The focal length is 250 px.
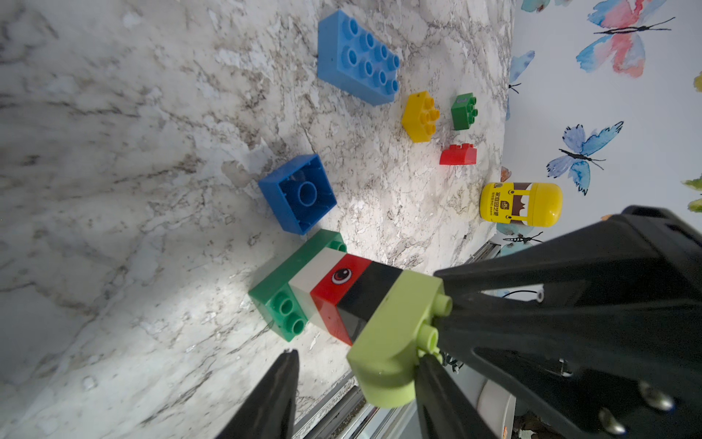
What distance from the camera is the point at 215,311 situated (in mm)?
131

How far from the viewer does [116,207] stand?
0.321ft

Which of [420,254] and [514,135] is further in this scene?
[514,135]

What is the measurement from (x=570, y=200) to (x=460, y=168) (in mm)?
389

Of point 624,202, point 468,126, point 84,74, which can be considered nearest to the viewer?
point 84,74

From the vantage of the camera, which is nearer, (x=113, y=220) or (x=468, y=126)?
(x=113, y=220)

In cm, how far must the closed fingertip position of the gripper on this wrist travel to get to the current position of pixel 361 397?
20.0

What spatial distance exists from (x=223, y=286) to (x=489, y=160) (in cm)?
53.5

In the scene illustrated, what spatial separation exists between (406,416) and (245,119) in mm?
359

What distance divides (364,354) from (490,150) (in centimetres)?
54.2

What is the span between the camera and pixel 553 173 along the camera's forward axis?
0.585 meters

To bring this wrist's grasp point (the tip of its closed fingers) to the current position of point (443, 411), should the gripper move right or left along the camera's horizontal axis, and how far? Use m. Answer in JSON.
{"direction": "right", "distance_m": 0.023}

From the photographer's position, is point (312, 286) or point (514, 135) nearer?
point (312, 286)

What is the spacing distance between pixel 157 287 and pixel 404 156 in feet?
0.735

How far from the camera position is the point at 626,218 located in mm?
97

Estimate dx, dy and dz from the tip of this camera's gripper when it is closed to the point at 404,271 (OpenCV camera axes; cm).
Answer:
(2.4, -2.9, 2.0)

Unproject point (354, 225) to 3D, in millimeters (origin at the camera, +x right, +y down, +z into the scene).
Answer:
(1, 2, 209)

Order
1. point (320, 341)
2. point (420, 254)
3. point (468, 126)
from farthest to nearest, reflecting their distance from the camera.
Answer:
1. point (468, 126)
2. point (420, 254)
3. point (320, 341)

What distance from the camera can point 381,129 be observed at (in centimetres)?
22.3

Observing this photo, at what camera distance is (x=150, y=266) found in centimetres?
10.8

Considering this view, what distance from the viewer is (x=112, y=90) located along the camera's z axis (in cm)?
9.4

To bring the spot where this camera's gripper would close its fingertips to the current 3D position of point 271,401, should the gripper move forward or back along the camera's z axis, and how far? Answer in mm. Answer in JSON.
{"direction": "back", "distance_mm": 24}

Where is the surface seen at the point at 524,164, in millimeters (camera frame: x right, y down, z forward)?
(429, -139, 619)

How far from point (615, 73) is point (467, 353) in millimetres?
706

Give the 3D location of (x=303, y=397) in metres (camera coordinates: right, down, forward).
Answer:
(-0.038, 0.123, 0.186)

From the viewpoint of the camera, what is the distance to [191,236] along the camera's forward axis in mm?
119

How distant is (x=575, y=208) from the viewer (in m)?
0.571
